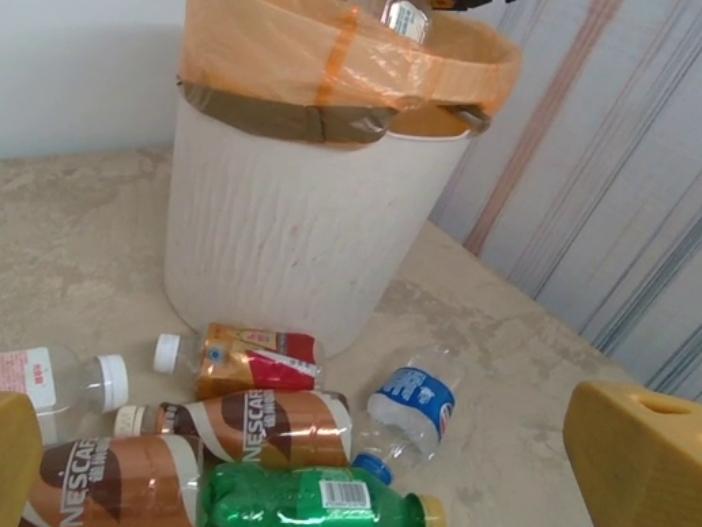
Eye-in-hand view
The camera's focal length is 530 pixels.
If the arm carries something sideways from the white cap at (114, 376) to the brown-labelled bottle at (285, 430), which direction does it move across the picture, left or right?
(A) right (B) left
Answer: A
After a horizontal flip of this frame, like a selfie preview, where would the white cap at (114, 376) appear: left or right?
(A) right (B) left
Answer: A
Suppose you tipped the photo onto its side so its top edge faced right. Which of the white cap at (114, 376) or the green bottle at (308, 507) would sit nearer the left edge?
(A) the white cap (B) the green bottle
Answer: B
